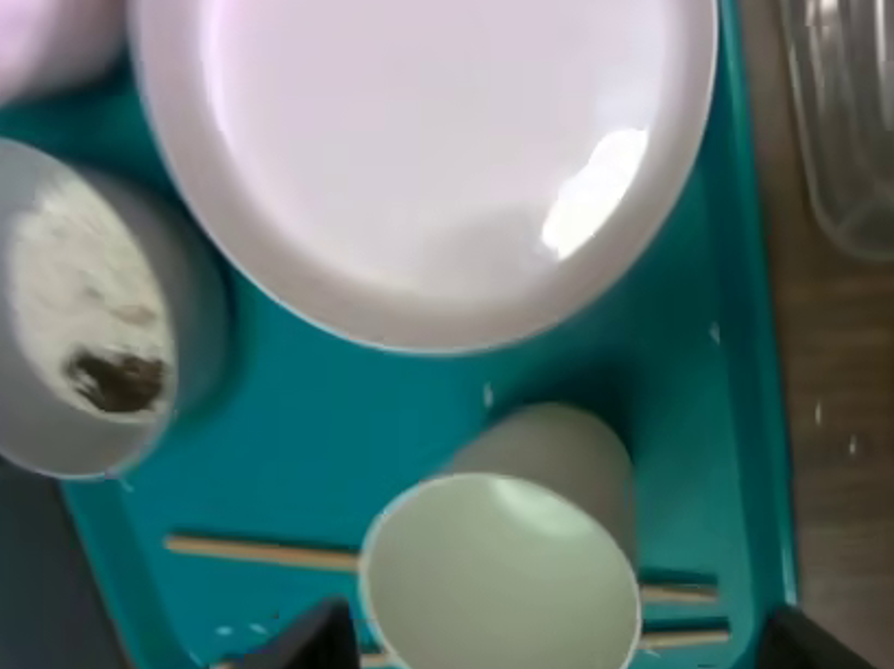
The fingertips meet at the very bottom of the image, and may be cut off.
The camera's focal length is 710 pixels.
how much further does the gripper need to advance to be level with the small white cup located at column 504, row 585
10.3 cm.
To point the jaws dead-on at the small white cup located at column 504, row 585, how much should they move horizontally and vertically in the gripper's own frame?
Left: 1.5 cm and down: 7.9 cm.
